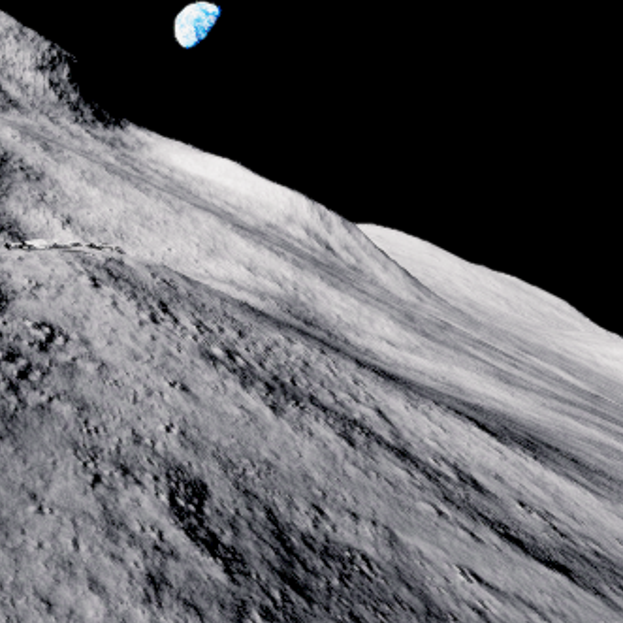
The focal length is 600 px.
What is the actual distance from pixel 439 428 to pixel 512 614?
67.3 ft

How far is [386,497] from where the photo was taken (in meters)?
24.2

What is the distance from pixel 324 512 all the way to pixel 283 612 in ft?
20.7

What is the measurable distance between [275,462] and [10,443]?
924cm

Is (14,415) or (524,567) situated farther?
(524,567)

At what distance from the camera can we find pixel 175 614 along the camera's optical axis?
41.1ft

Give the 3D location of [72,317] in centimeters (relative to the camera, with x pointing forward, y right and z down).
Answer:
(2775, -1075, 7)

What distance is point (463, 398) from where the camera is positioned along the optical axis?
75422 mm

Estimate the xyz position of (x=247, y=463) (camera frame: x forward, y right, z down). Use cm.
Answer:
(2122, -210, 484)

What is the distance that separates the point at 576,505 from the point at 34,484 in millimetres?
30723

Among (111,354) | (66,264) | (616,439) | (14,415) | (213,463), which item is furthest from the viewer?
(616,439)

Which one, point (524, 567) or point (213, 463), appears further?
point (524, 567)

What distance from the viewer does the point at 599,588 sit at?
24643 millimetres

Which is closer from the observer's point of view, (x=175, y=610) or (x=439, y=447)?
(x=175, y=610)

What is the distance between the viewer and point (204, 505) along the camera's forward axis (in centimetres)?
1726

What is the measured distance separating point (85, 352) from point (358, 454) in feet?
40.0

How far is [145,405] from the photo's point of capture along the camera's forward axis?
22.2 m

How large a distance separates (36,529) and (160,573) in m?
2.67

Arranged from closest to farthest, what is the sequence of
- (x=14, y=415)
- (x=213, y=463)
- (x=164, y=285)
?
1. (x=14, y=415)
2. (x=213, y=463)
3. (x=164, y=285)

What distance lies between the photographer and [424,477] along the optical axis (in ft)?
93.8

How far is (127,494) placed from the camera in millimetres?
16125

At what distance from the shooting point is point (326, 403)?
33.0 metres

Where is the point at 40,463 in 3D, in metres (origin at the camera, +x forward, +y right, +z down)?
(15.82, -6.65, 3.59)
